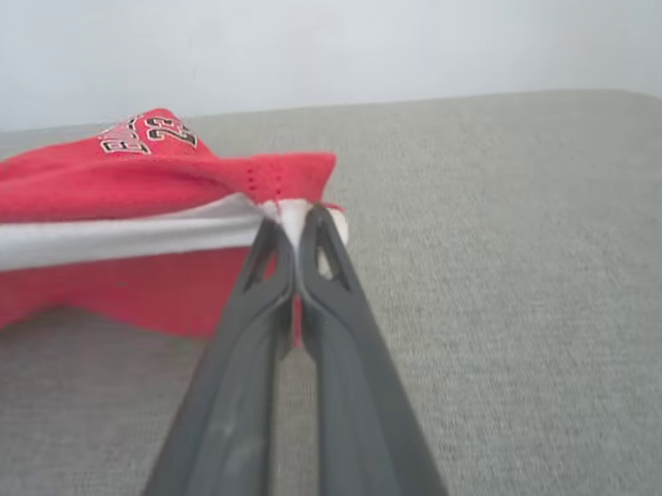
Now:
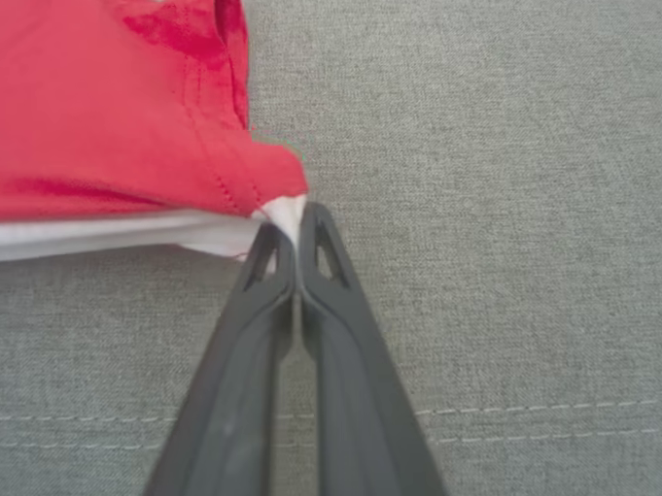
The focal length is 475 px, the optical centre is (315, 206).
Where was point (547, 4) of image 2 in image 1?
[636, 432]
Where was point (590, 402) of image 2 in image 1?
out of view
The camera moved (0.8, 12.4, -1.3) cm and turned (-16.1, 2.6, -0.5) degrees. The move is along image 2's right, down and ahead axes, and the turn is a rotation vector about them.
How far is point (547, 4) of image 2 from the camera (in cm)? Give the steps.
Same point in image 1: (636, 432)
Lens distortion: too large to triangulate
Estimated depth ≈ 20.8 cm
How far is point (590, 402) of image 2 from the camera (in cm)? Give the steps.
Same point in image 1: out of view, so can't triangulate
Estimated depth ≈ 12.0 cm
